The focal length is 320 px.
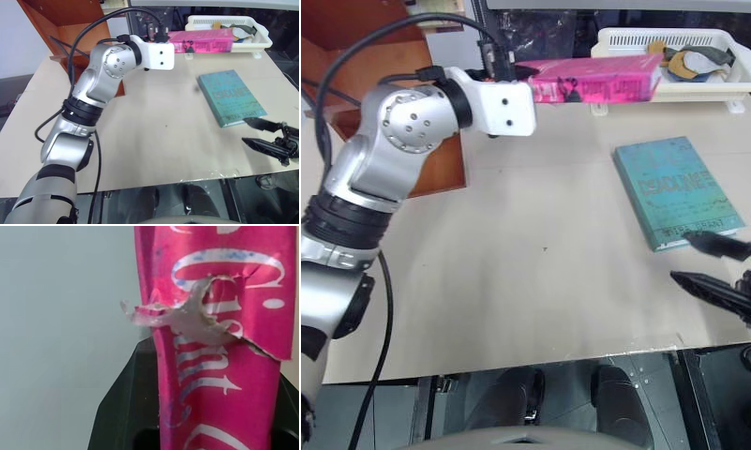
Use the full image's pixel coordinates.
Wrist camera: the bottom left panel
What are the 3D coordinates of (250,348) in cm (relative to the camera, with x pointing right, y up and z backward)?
(1.8, -0.2, -5.6)

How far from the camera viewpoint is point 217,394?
59 mm

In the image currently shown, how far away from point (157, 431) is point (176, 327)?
2.0 centimetres

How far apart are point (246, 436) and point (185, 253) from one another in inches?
1.39

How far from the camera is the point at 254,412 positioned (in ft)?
0.187

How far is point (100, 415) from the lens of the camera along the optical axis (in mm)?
65

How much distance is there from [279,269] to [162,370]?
0.090 feet

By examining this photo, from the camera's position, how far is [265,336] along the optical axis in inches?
2.16

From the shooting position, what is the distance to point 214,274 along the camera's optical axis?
0.184ft

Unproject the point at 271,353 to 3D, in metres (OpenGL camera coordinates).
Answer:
(0.021, -0.003, -0.055)

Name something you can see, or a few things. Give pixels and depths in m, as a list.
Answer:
- pink cover [184,318]: 0.056 m

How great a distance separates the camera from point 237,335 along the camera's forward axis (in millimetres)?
56

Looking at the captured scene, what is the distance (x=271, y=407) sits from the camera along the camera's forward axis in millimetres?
57

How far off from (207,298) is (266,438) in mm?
28

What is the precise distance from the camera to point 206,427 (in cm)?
6.1
